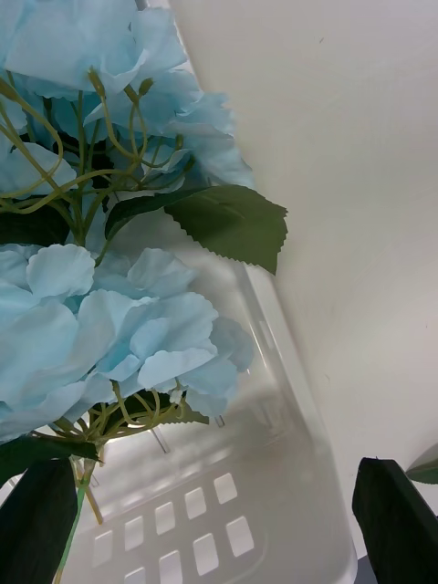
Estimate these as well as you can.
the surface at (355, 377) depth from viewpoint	31.1 cm
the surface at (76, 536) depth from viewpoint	28.4 cm
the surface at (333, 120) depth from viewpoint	25.4 cm
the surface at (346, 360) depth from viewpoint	30.5 cm
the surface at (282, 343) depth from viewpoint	24.8 cm
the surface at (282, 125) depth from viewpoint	24.8 cm
